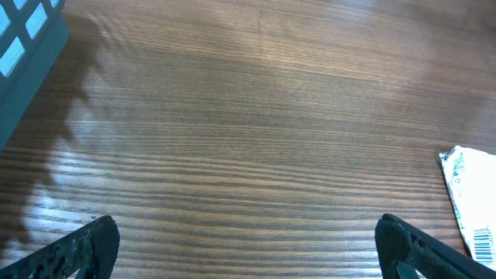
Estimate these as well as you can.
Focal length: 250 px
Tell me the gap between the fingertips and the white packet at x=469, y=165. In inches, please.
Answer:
10.3 inches.
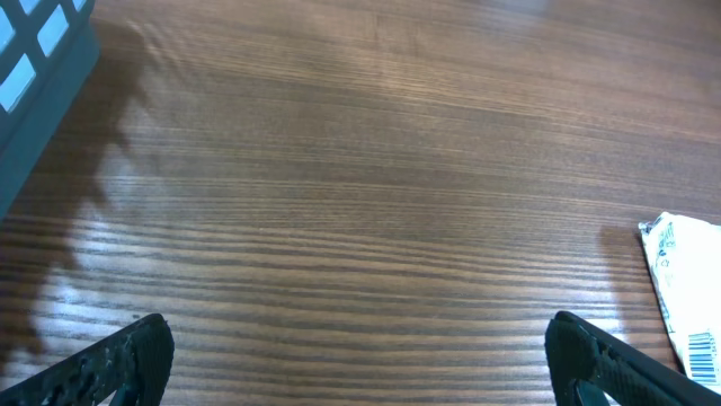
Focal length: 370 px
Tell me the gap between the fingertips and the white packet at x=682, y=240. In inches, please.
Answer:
10.3 inches.
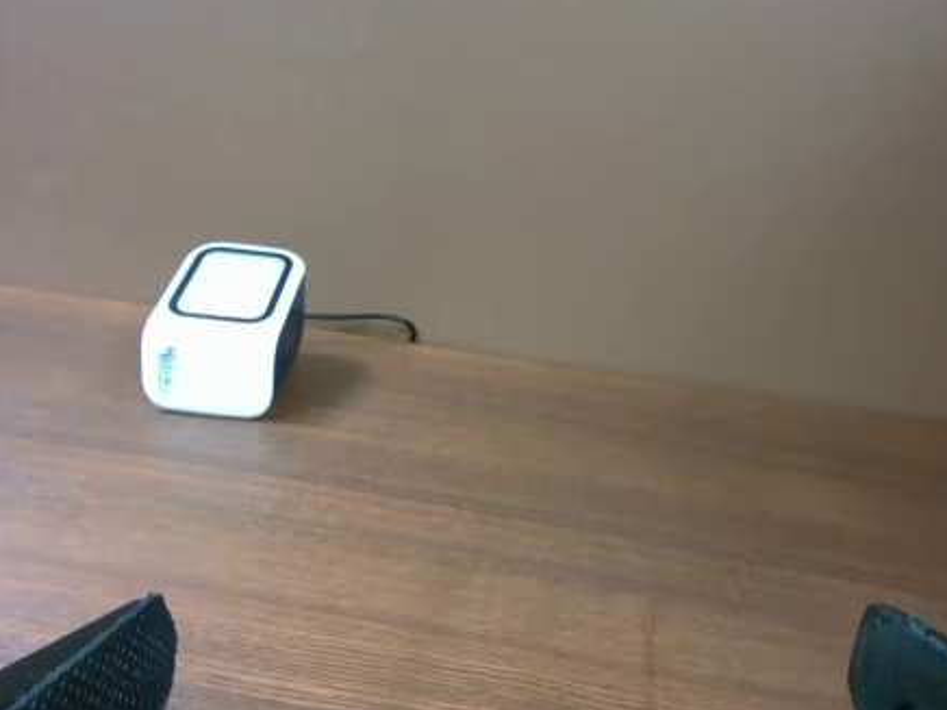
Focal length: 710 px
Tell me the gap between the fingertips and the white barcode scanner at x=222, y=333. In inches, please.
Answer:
16.9 inches.
